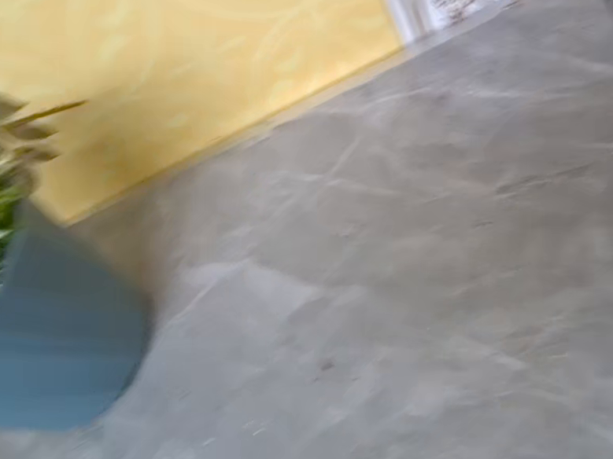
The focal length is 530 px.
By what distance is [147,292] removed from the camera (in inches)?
17.54

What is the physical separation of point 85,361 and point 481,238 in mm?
262

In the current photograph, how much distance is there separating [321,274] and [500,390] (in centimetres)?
14.4

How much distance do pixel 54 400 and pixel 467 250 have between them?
0.27 meters

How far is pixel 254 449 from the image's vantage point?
0.34m

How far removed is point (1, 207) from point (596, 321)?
341 mm

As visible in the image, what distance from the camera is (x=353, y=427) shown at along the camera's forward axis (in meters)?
0.31

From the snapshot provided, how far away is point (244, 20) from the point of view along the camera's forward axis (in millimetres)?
431

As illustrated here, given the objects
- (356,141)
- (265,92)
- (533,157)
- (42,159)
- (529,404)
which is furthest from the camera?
(42,159)

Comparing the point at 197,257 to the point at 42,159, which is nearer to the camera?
the point at 197,257

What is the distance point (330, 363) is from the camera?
1.112ft

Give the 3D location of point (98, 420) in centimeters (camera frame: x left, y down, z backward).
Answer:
(14.4, 12.8, -40.6)

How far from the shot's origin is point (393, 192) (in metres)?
0.38

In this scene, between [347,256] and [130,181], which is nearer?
[347,256]

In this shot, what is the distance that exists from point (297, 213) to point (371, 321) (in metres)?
0.11

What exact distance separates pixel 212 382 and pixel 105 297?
0.09 meters

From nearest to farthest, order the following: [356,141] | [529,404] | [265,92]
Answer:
[529,404]
[356,141]
[265,92]

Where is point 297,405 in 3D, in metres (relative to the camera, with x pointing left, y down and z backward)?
(0.003, 0.103, -0.337)

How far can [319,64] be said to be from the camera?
46.0cm

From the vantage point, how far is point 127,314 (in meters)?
0.40

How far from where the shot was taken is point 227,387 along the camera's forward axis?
1.204 ft

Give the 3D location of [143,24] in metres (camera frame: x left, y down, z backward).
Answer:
(0.122, -0.149, -0.438)

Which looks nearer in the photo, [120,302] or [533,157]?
[533,157]
